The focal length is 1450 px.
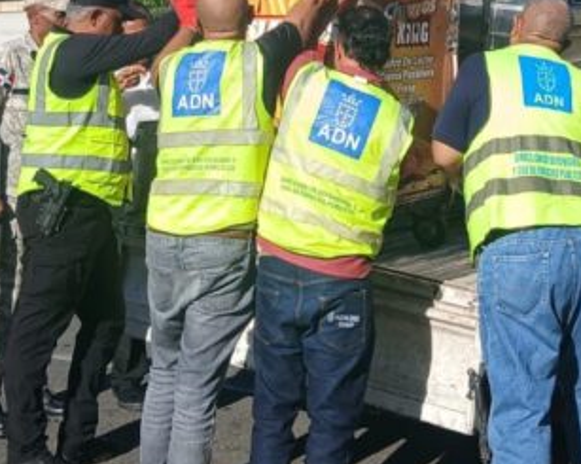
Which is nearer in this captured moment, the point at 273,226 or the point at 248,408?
the point at 273,226

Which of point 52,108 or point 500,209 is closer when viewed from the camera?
point 500,209

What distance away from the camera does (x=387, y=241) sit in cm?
645

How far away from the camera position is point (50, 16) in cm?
633

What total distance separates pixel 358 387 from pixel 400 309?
0.79 m

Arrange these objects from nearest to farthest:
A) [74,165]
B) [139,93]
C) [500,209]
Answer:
[500,209] → [74,165] → [139,93]

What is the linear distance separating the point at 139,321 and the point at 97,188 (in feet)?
3.06

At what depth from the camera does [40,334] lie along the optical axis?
5791mm

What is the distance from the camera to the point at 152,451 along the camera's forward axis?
17.1 feet

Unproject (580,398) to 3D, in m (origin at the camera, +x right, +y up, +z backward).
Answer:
(0.99, -0.57, -4.96)

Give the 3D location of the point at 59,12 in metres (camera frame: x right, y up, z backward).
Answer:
(-1.01, 0.96, -6.32)

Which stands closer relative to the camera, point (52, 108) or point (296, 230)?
point (296, 230)

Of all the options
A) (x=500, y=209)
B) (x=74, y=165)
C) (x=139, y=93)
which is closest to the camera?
(x=500, y=209)

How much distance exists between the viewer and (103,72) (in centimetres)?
566

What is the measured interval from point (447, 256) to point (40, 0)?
209cm

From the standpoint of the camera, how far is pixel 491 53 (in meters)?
4.76

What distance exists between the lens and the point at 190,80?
4993 mm

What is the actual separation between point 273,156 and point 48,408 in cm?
263

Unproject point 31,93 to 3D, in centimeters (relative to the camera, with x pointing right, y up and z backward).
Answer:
(-104, 56, -588)

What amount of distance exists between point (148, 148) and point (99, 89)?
2.77 feet

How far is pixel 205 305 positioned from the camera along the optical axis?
16.3 feet

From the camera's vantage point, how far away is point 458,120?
15.4 feet

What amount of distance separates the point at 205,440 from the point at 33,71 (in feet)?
6.12
